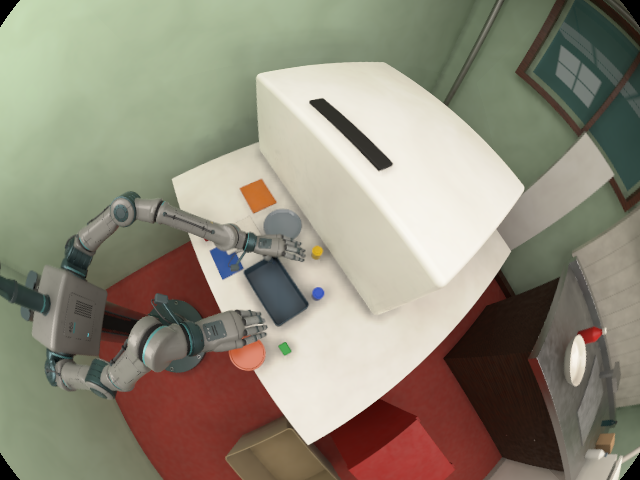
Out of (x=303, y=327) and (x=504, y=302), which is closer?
(x=303, y=327)

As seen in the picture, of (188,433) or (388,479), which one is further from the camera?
(188,433)

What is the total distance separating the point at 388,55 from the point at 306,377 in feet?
5.99

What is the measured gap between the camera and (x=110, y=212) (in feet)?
1.53

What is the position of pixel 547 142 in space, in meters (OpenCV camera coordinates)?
(1.746, -0.748, 1.044)

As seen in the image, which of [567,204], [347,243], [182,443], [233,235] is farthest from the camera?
[182,443]

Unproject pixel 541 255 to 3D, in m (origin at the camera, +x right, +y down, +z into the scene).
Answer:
(2.054, 0.144, 1.447)

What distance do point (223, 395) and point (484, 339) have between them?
1.91m

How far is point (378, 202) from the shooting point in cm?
49.1

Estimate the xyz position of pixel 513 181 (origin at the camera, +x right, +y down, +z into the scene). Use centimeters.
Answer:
(73.2, -22.1, 64.2)

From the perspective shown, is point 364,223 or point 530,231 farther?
point 530,231

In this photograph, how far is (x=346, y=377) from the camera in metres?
0.68

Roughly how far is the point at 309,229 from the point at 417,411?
1637mm

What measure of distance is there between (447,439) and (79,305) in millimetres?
2478

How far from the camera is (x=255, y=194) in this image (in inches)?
36.79

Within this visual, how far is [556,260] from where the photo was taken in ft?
4.28

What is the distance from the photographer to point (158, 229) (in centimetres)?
134.9

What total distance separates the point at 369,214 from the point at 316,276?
37.3 centimetres

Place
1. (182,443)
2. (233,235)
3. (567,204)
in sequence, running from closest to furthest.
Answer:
(233,235) < (567,204) < (182,443)

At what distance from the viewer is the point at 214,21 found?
0.55m

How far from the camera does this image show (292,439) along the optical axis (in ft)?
3.81

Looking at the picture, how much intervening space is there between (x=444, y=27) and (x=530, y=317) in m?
2.17

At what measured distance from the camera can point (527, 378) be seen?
2.627 ft
